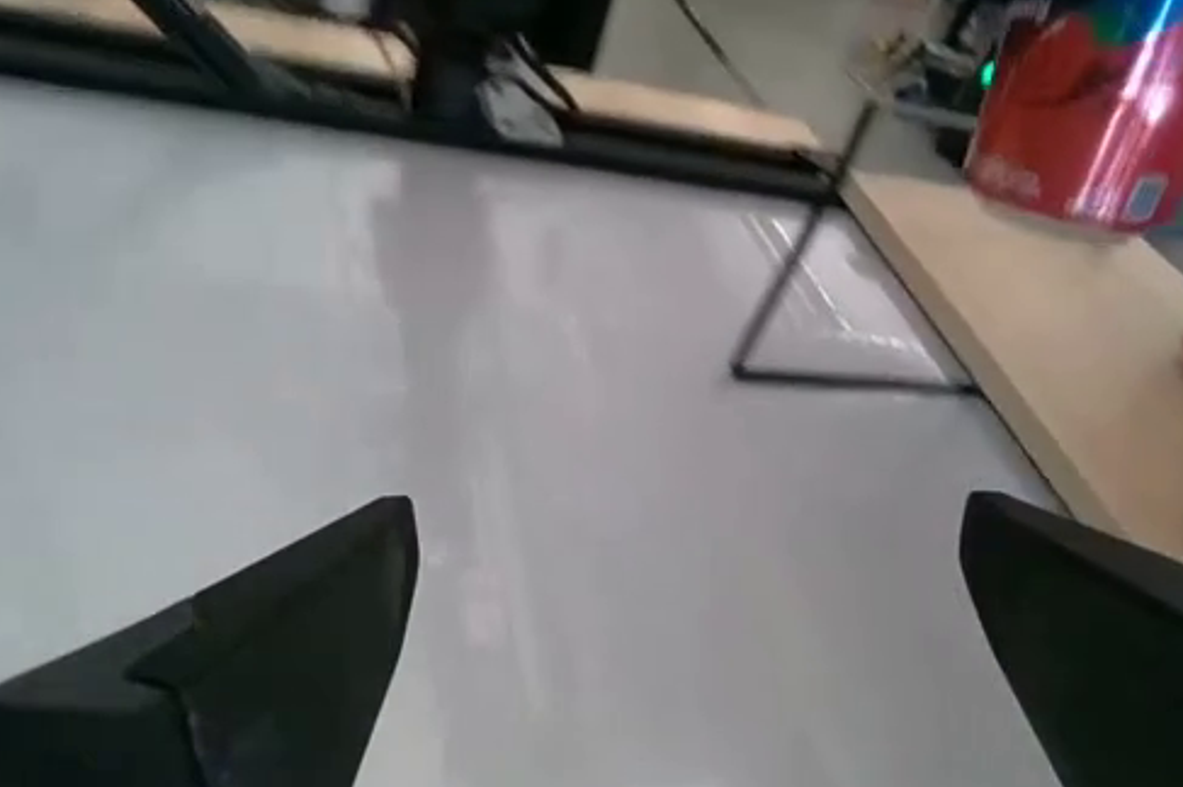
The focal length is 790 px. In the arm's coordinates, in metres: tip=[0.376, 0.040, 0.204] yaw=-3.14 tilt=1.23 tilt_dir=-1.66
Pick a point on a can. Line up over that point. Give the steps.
Can: at (1125, 44)
Going straight down, the gripper lands: below the picture
Gap right in the picture ≈ 0.119 m
Gap up in the picture ≈ 0.159 m
Picture right, in the arm's axes = (cos(yaw), sin(yaw)) = (cos(-3.14), sin(-3.14)) = (-1.000, -0.002)
Picture up, in the arm's axes = (-sin(yaw), cos(yaw)) = (0.002, -1.000)
Move = gap right × picture right + gap up × picture up = 0.119 × (-1.000, -0.002) + 0.159 × (0.002, -1.000) = (-0.119, -0.159) m
Target = tip + move = (0.376, 0.040) + (-0.119, -0.159) = (0.257, -0.119) m
Length of the move = √((-0.119)² + (-0.159)²) = 0.199 m
Lined up already (within 0.02 m)? 0.199 ≥ 0.02, so no
